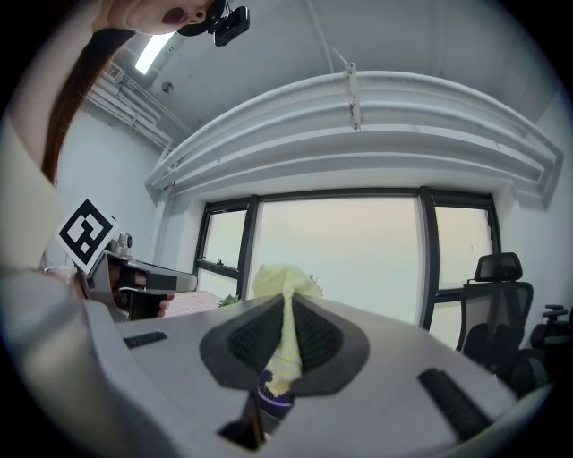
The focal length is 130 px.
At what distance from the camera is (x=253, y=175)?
4.106 ft

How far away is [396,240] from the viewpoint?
0.952 m

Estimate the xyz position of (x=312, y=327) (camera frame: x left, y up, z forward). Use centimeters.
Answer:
(-1.5, -6.5, 7.7)

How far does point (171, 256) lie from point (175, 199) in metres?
1.043

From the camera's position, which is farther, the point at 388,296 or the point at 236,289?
the point at 236,289

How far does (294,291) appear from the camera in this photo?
0.111m

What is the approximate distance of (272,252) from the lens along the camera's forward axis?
54.26 inches

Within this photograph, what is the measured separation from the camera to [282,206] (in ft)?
4.790

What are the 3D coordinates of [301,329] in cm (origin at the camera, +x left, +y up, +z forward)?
(-0.9, -7.8, 9.0)

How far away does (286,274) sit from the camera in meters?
0.120

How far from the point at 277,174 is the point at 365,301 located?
1.307 metres

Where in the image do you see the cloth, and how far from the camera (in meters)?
(284, 336), 0.094 meters

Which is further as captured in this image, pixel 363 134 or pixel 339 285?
pixel 339 285

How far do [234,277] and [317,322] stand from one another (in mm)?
1561

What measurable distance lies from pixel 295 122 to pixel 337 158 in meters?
0.423

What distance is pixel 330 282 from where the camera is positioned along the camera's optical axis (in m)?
1.084

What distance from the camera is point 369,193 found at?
3.538 feet

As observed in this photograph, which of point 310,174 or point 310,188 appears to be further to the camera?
point 310,188
